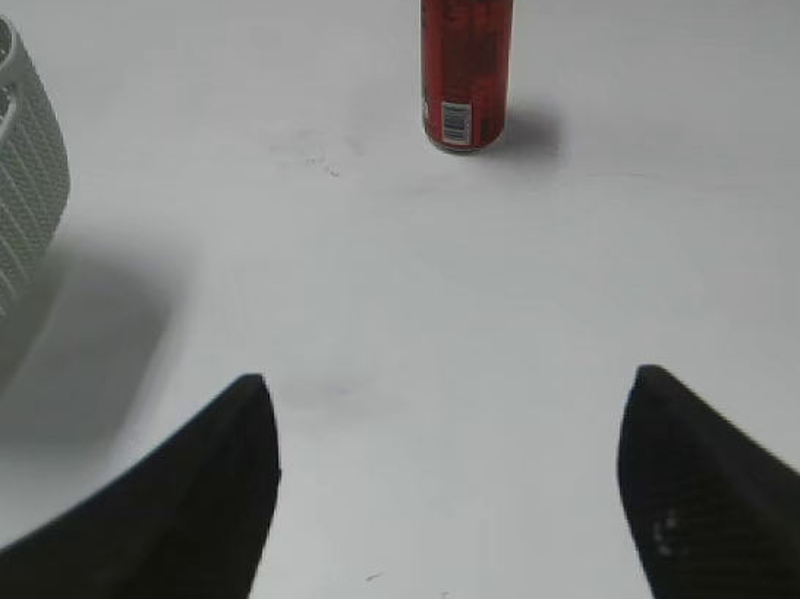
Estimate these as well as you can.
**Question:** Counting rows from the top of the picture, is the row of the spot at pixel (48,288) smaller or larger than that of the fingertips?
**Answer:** Smaller

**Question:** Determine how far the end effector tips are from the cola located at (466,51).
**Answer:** Around 33.0 centimetres

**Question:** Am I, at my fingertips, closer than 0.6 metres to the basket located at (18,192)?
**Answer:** Yes

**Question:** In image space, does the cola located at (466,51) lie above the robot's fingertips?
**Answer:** Yes

